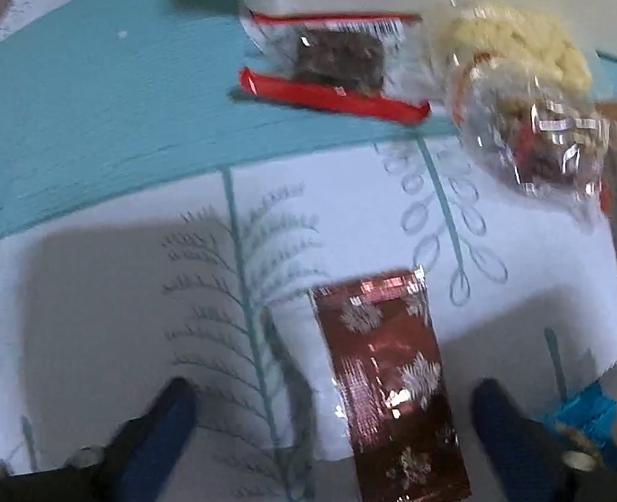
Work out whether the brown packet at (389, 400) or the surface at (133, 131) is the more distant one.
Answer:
The surface at (133, 131).
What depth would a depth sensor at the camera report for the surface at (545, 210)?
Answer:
Around 0.127 meters.
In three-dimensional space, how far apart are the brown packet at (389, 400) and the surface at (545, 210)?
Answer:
Around 0.097 meters.
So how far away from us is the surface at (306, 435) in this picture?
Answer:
Around 0.105 meters.
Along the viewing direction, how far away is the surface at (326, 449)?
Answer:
Around 0.104 meters.
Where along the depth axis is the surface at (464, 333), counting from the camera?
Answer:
Around 0.114 meters.
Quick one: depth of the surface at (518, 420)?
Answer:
Around 0.081 meters.
